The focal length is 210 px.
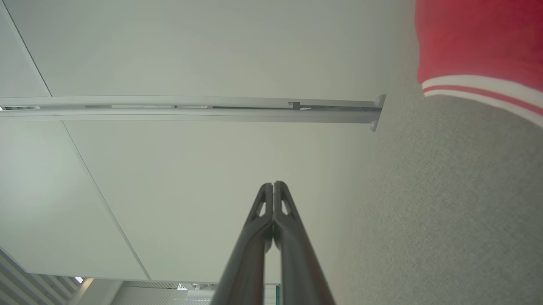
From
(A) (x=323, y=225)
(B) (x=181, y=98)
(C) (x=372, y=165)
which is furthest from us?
(A) (x=323, y=225)

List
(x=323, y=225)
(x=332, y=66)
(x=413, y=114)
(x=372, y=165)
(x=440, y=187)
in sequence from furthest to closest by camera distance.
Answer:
(x=323, y=225)
(x=332, y=66)
(x=372, y=165)
(x=413, y=114)
(x=440, y=187)

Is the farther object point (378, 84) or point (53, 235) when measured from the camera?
point (53, 235)

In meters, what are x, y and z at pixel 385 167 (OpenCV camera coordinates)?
(0.170, -0.003, 0.310)

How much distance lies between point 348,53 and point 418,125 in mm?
401

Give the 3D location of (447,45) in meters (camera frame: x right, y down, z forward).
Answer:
(0.119, -0.084, 0.136)

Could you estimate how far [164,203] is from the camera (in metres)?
0.89

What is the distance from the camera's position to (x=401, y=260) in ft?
0.83

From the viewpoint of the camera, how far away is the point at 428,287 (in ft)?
0.68

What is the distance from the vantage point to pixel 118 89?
2.083 ft

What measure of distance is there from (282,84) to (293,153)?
0.23m

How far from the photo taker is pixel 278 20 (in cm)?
51.1

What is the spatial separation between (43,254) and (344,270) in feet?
5.56

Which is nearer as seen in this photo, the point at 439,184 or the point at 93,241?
the point at 439,184

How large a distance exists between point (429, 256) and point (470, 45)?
19.2cm

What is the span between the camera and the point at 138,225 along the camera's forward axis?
0.97 metres

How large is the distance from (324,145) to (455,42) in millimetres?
567

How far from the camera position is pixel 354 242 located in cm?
42.4

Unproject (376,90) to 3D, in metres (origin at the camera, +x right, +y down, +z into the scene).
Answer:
(0.300, -0.228, 0.596)

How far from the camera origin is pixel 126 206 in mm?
907

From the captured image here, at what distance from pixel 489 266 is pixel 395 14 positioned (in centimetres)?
57.9

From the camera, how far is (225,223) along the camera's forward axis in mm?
936

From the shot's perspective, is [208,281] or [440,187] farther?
[208,281]
